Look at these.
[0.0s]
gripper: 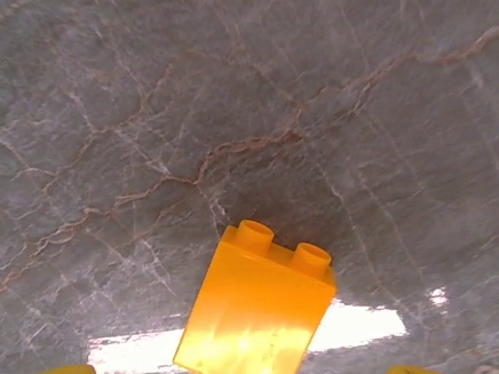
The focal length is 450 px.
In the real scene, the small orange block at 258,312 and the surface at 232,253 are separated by 1.7 cm, point to point.
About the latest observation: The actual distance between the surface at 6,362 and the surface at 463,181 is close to 14.9 cm.
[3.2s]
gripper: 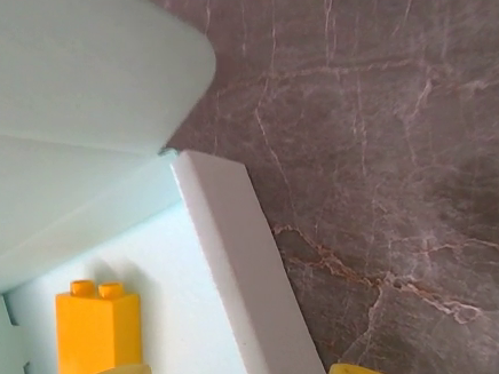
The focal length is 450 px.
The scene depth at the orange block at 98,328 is 16.7 cm.
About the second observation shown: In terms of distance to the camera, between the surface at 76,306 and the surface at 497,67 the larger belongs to the surface at 76,306.
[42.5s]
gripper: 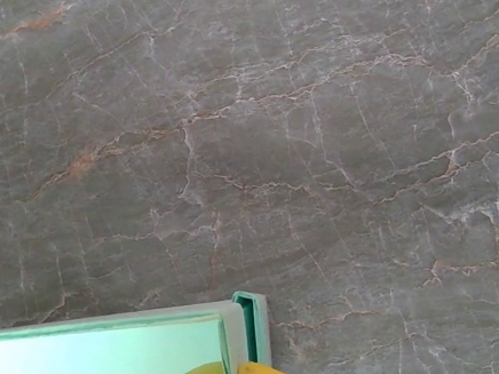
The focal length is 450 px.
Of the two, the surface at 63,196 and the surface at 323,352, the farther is the surface at 63,196.
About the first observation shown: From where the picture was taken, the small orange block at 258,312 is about 11.2 cm away.
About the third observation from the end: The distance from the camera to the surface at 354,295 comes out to 12.5 cm.
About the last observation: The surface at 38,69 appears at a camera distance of 27.0 cm.
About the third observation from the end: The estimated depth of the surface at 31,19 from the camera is 11.9 cm.
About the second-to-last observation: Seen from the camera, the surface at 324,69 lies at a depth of 14.6 cm.
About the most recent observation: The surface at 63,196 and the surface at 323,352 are 16.0 cm apart.
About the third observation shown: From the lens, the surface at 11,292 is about 23.2 cm away.
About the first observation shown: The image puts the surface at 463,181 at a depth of 11.7 cm.
